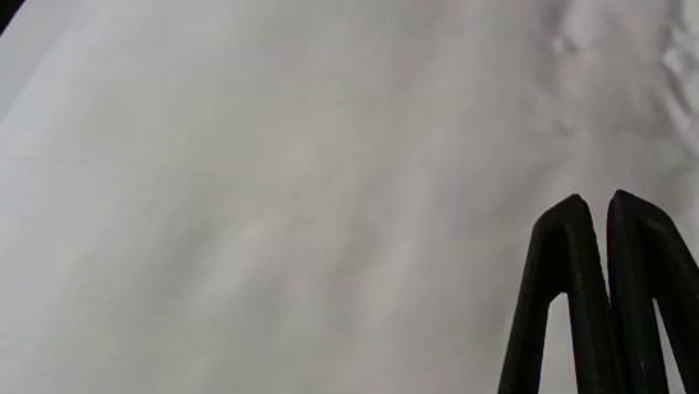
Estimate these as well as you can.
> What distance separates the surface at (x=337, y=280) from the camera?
around 33.9 centimetres
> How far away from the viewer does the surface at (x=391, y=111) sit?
around 40.4 centimetres
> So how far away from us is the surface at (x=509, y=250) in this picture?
around 34.2 centimetres
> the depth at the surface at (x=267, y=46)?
around 44.2 centimetres
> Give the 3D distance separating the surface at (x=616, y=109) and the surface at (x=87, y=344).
around 25.5 centimetres
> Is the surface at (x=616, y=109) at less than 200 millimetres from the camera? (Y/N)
N
